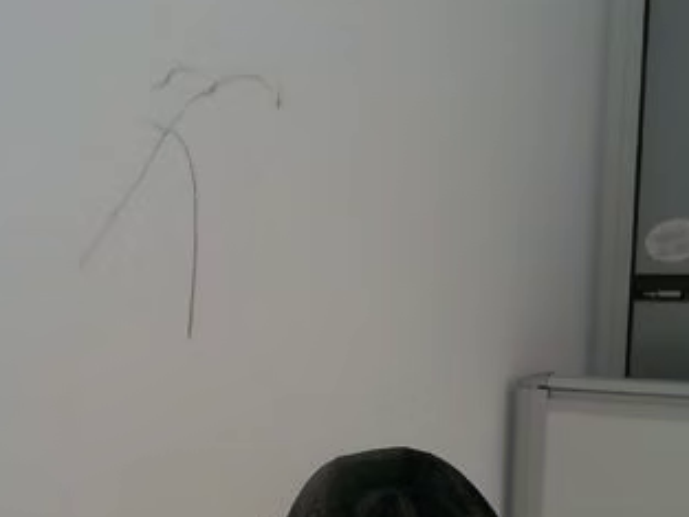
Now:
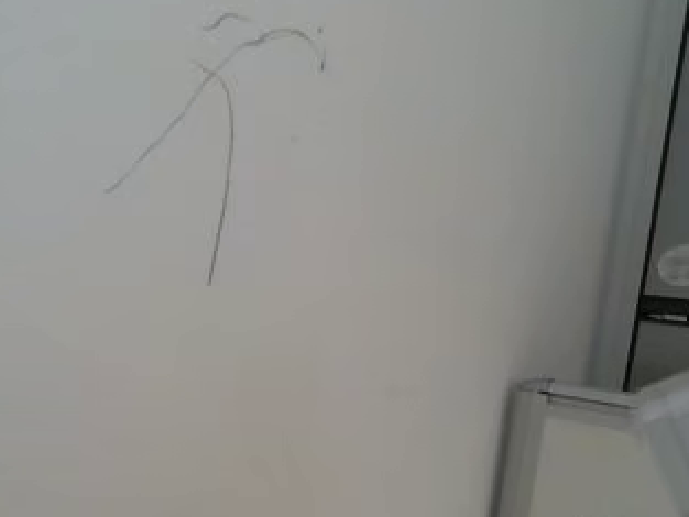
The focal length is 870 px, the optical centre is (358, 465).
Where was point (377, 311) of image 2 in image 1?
[363, 332]
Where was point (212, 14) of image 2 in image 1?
[161, 71]
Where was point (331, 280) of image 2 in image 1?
[313, 309]
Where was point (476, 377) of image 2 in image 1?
[473, 379]
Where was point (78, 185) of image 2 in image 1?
[46, 259]
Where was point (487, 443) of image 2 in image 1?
[492, 442]
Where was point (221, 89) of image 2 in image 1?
[178, 142]
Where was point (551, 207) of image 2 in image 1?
[531, 201]
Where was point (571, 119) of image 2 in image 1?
[542, 111]
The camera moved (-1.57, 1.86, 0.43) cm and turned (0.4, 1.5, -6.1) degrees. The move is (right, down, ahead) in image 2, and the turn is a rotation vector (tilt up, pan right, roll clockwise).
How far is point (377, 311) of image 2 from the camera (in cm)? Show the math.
Match in image 1: (363, 332)
Lens distortion: small
Corrected for the turn = (363, 332) rotated by (-0.4, -1.5, 6.1) degrees = (354, 338)
Disparity in y = 338 - 311 = 27 px
Pixels from centre = 338 - 465 = -127 px
Depth = (focal length · move down - pixels from centre · move ahead) / disparity = (870 · 1.86 - (-127) · 0.43) / 27 = (1618.2 - (-54.61)) / 27 = 1672.81 / 27 = 62.0 cm
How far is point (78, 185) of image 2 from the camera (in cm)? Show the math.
Match in image 1: (46, 259)
Lens distortion: small
Corrected for the turn = (46, 259) rotated by (-0.4, -1.5, 6.1) degrees = (44, 230)
Disparity in y = 230 - 185 = 45 px
Pixels from centre = 230 - 465 = -235 px
Depth = (focal length · move down - pixels from centre · move ahead) / disparity = (870 · 1.86 - (-235) · 0.43) / 45 = (1618.2 - (-101.05)) / 45 = 1719.25 / 45 = 38.2 cm
